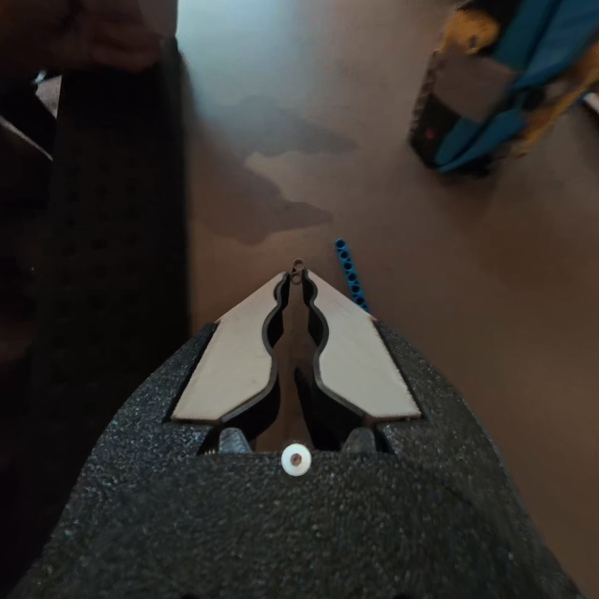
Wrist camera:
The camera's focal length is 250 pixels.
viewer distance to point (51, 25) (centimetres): 17.0
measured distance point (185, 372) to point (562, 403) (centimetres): 19.4
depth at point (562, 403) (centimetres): 13.9
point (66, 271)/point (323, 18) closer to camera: point (66, 271)
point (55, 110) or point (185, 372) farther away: point (55, 110)
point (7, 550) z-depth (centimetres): 14.6
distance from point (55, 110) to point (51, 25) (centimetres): 20.9
